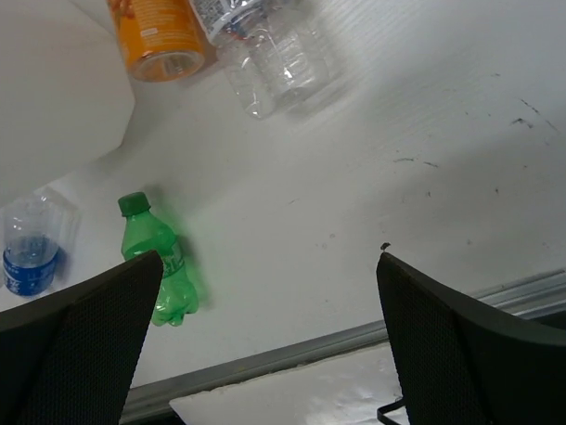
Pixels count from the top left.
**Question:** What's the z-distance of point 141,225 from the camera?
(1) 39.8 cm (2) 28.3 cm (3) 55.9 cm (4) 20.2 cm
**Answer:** (1)

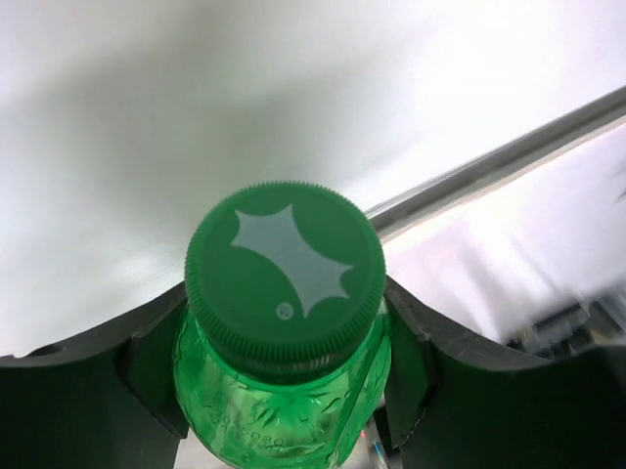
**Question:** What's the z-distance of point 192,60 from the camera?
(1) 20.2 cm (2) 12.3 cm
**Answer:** (2)

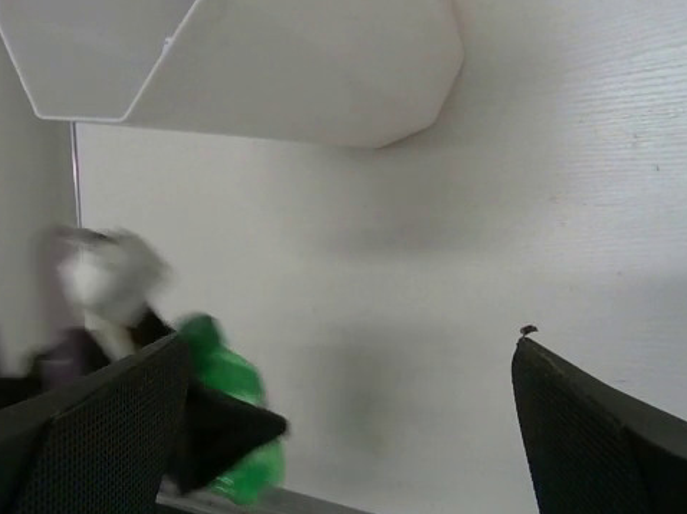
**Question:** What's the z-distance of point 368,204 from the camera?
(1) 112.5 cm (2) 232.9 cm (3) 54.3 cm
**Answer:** (3)

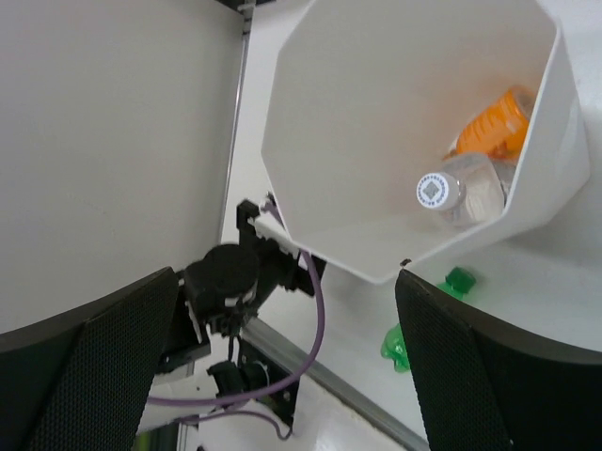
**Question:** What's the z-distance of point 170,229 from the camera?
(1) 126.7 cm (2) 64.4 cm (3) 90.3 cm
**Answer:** (3)

